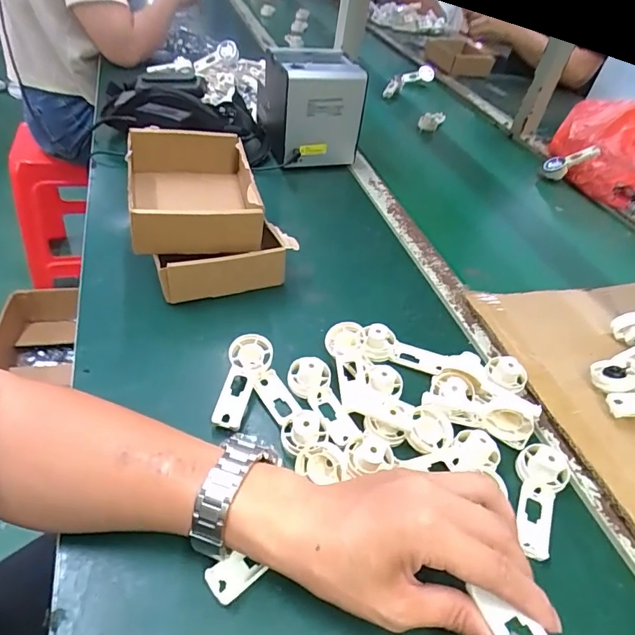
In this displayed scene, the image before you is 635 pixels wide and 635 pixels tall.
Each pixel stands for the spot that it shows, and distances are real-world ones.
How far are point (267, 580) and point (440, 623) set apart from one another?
0.390 feet

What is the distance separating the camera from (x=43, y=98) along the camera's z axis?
1.04 m

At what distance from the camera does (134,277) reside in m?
0.53

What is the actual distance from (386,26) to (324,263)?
1.79 meters

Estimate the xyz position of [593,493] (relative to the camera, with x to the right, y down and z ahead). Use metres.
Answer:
(0.233, 0.148, 0.387)

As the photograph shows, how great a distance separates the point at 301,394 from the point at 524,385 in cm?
21.8

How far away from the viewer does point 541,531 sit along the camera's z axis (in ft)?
1.17

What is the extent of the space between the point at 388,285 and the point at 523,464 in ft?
0.81

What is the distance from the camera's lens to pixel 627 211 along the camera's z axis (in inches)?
32.28

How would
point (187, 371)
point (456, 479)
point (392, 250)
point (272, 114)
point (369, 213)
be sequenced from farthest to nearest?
point (272, 114) > point (369, 213) > point (392, 250) > point (187, 371) > point (456, 479)

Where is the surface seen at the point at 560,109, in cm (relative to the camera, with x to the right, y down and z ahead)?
(72.1, -61.7, 136.3)

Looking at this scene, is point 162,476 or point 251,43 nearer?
point 162,476

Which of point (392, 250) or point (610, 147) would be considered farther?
point (610, 147)

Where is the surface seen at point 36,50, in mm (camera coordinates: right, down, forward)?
(-580, -550, 946)

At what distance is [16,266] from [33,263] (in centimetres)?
30.4

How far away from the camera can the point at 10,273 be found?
1.57 metres

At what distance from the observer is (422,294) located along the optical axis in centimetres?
55.3

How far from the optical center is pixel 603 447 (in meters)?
0.41

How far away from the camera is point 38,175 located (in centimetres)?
119.2

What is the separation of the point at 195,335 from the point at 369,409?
19.5cm

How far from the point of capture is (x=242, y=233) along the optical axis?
1.590 ft

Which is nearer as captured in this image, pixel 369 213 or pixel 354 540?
pixel 354 540

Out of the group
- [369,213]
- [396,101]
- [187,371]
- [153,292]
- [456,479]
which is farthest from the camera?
[396,101]
